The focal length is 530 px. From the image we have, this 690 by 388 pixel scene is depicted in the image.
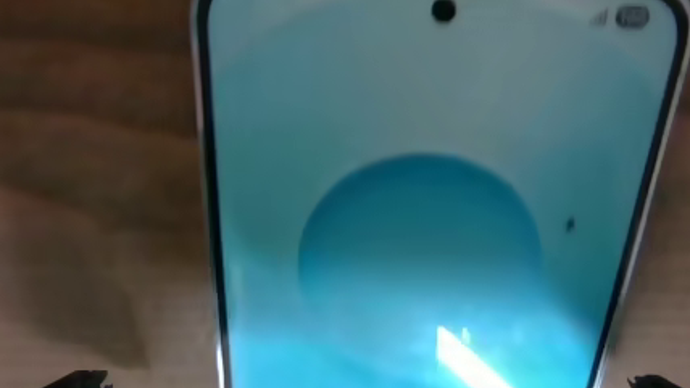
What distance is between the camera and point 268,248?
0.088m

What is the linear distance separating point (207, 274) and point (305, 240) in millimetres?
23

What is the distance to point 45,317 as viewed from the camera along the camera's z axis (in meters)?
0.103

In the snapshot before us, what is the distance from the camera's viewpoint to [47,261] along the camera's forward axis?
98 mm

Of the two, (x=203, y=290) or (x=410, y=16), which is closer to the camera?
(x=410, y=16)

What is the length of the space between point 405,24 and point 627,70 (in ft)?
0.112

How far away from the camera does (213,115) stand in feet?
0.266

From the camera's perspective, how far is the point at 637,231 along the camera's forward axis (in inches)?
3.46

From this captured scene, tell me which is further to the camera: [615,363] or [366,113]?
[615,363]

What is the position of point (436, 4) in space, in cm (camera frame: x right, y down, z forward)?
(1.3, -2.7, 7.6)

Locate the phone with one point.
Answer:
(439, 255)

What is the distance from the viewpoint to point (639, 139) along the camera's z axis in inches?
3.17

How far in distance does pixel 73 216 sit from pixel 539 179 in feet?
0.265

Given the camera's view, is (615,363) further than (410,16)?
Yes

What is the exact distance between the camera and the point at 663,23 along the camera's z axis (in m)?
0.076

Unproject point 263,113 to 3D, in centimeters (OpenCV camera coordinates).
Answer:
(-1.2, -1.2, 8.0)

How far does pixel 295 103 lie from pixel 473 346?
2.07 inches

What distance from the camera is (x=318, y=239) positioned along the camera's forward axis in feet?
0.284
